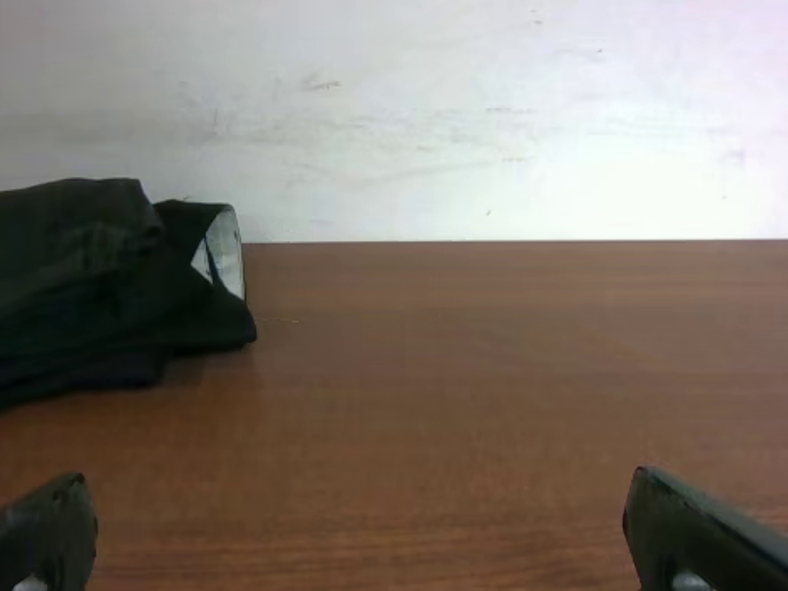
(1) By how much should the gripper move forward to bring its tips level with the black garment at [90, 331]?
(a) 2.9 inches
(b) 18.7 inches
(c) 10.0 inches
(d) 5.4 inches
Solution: c
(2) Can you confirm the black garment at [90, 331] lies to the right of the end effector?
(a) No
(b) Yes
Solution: a
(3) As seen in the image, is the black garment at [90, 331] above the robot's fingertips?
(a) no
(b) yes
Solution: b
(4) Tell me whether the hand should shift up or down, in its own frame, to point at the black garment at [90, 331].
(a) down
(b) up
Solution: a
